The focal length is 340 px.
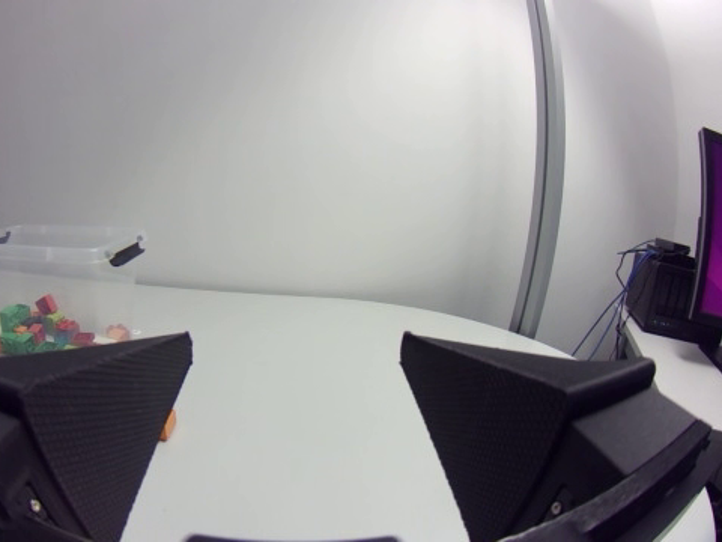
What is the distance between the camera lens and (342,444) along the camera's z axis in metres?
0.328

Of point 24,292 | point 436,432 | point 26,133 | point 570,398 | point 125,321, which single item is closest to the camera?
point 570,398

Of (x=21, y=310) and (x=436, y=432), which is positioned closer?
(x=436, y=432)

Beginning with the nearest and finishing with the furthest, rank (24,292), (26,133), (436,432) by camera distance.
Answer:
(436,432) → (24,292) → (26,133)

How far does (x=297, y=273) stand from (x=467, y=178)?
49.4 centimetres

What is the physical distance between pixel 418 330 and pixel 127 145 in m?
0.780

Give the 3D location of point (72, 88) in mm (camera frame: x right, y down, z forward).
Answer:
(-711, -470, 542)

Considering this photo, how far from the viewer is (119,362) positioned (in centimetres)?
5.6

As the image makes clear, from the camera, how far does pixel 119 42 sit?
548 mm

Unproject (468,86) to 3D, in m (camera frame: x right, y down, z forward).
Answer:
(0.303, -0.473, 0.779)

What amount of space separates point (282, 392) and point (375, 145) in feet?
1.930

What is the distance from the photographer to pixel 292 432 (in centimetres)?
33.6

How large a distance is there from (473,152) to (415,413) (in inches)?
26.66

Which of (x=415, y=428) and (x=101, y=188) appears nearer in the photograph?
(x=415, y=428)

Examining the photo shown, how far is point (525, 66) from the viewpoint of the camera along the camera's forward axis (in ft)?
2.628

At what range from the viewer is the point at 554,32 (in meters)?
0.533

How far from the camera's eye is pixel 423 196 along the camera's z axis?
823mm

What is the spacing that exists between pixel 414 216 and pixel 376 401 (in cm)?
52.1

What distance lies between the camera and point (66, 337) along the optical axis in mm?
301

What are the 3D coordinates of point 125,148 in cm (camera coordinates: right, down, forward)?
(-54.6, -29.1, 62.9)

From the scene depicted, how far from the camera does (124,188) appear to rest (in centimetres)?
65.3

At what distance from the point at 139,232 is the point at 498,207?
848 mm

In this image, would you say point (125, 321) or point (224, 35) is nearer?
point (125, 321)
